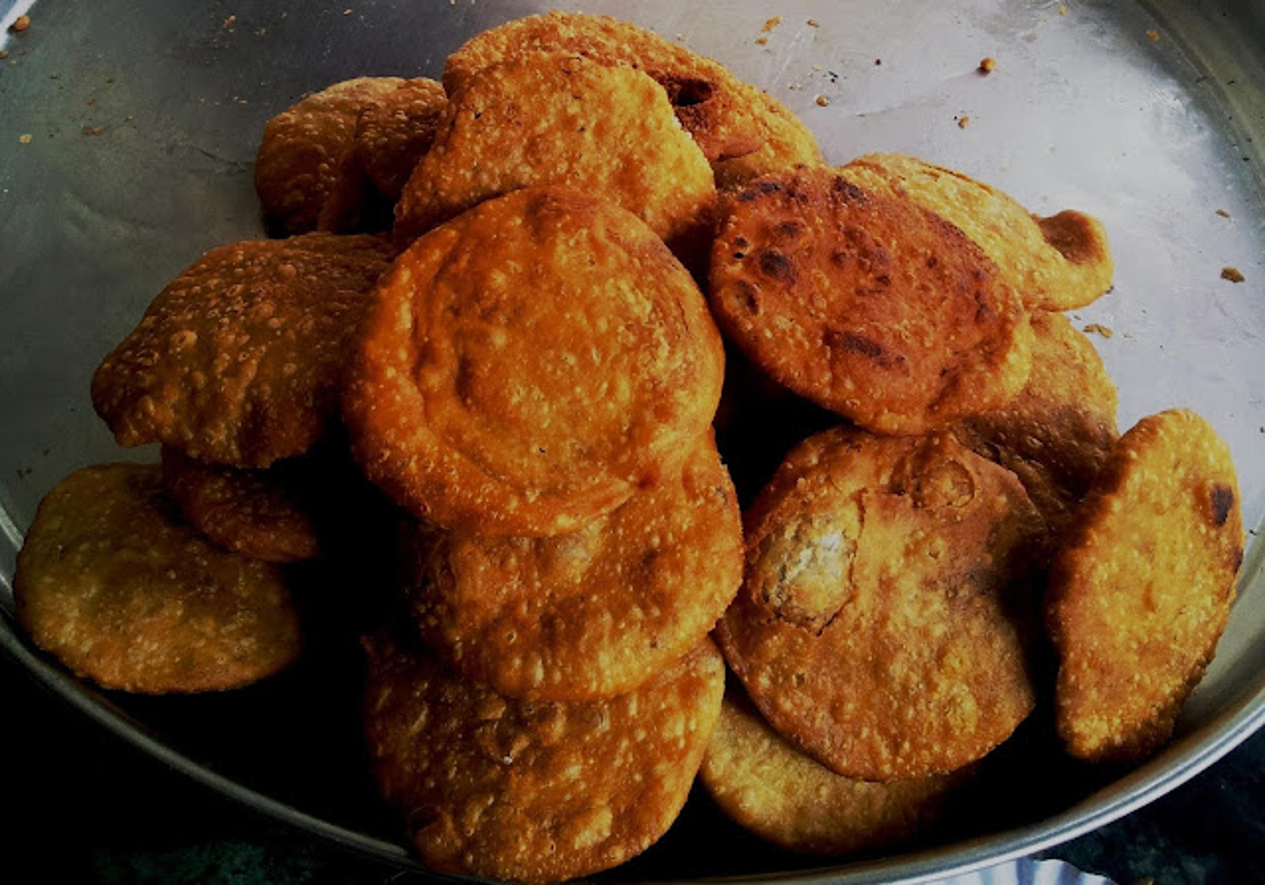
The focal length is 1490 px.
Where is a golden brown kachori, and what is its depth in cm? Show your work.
Pixel: (886, 605)
Opposite edges: (882, 439), (890, 779)
Size in pixels = √((890 - 882)² + (779 - 439)²) = 340 px
Actual size ≈ 9.3 cm
Depth = focal length × actual size / size in pixels = 1490 × 9.3 / 340 = 40.8 cm
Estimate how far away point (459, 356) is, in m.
0.38
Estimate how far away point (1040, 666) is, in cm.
41.4
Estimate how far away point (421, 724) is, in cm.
40.4
